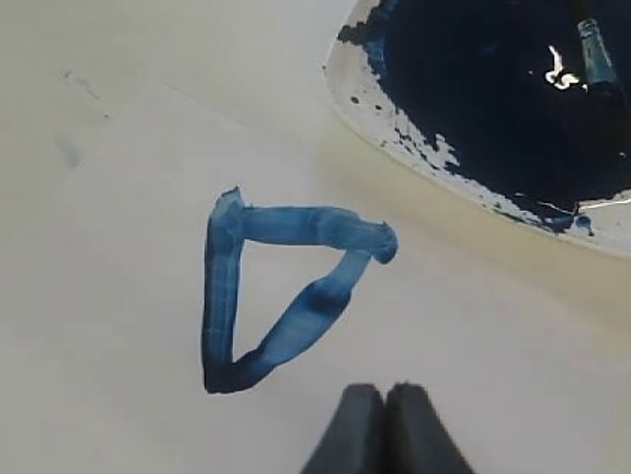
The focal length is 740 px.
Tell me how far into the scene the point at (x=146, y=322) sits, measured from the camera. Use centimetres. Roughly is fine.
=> about 36 cm
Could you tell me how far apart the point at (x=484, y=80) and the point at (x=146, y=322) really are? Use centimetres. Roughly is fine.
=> about 24 cm
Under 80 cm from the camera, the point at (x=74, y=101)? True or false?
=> true
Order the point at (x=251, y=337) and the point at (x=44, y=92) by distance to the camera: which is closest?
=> the point at (x=251, y=337)
